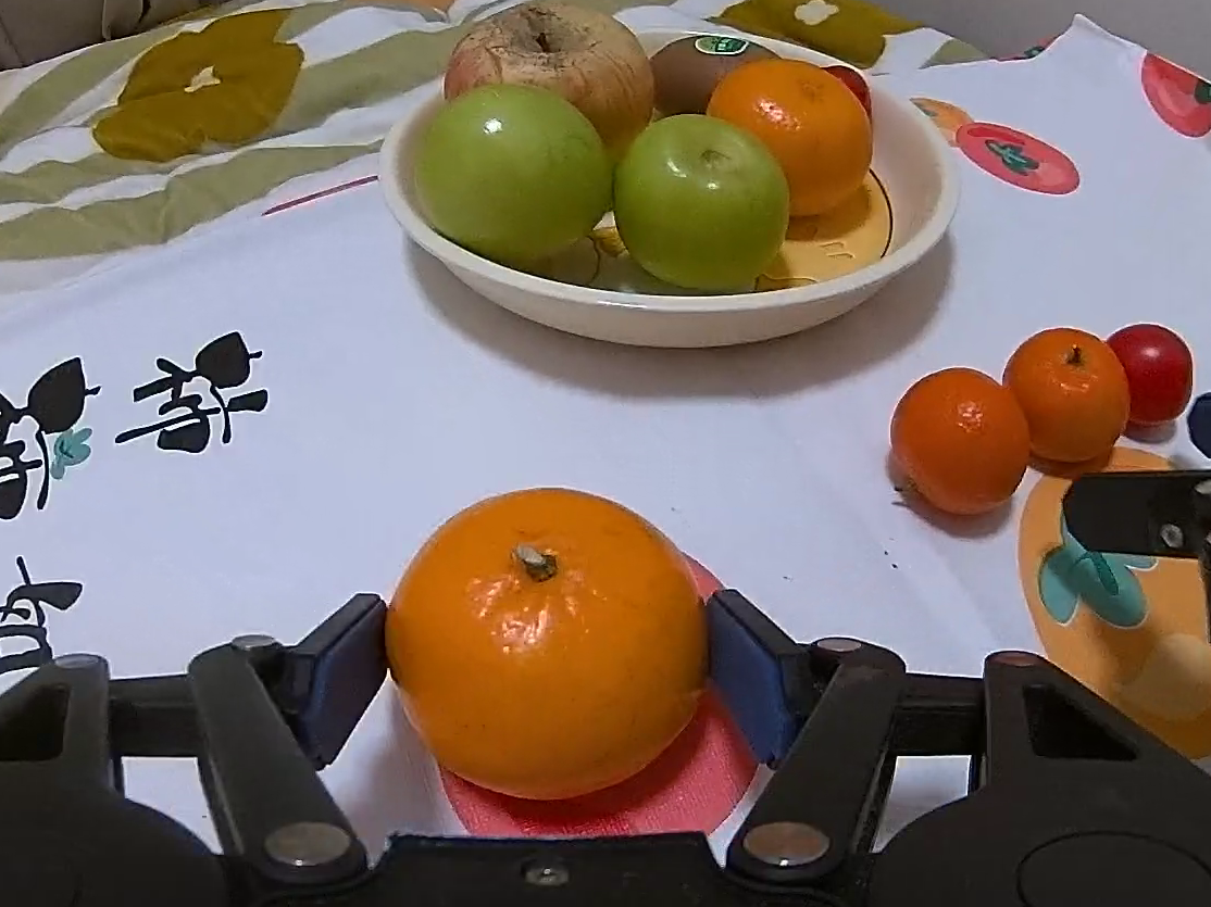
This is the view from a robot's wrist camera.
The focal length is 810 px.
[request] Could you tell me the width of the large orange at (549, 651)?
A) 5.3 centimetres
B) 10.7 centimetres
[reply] A
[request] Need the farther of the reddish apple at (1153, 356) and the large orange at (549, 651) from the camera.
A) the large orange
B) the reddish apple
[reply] B
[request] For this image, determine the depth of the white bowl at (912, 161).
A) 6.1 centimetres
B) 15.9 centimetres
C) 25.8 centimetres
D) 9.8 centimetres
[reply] C
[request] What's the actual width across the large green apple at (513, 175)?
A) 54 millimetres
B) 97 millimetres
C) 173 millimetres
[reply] A
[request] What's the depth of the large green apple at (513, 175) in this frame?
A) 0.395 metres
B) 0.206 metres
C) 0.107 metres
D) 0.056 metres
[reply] B
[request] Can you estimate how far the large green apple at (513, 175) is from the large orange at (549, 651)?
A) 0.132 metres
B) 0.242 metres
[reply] A
